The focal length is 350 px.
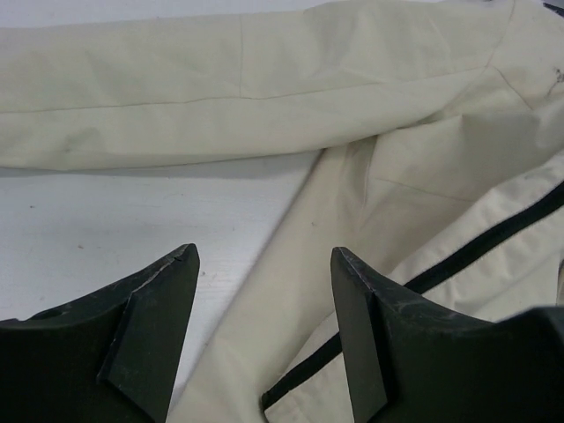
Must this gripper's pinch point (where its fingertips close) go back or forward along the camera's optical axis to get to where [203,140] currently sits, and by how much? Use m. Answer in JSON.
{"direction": "forward", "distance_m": 0.120}

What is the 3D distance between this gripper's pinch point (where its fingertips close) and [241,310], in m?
0.147

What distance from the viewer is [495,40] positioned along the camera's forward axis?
33.8cm

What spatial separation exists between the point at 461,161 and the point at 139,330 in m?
0.315

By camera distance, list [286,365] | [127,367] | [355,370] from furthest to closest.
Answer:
[286,365]
[355,370]
[127,367]

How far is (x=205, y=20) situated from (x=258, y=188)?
0.156 meters

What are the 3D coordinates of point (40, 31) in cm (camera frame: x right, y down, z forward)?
(-18.7, -14.6, 27.3)

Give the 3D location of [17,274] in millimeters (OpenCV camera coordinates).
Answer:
(-184, 43, 244)

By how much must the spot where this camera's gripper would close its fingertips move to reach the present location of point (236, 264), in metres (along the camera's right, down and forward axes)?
(-0.027, 0.025, 0.141)

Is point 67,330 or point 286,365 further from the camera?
point 286,365

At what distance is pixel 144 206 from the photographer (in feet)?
0.927

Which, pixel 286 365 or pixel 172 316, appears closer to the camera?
pixel 172 316

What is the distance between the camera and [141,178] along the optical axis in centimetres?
28.9

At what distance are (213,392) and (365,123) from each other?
243 mm

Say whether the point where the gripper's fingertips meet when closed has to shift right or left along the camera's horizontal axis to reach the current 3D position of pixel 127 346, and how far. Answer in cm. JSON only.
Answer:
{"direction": "left", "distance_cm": 3.0}

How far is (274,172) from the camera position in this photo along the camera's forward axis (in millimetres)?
326

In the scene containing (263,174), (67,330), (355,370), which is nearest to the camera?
(67,330)

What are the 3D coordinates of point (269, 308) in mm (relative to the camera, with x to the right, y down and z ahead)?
(-5, 78, 288)

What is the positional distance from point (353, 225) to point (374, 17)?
0.190m

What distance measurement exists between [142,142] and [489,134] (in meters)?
0.295

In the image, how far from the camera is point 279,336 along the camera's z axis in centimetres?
28.5

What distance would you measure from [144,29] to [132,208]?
14.9 cm

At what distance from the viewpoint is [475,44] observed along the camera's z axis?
328 mm

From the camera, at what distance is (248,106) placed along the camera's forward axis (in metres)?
0.280

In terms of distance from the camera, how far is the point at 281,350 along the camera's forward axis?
0.923 ft

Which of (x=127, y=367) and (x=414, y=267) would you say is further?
(x=414, y=267)

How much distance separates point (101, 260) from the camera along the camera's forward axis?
0.262 m
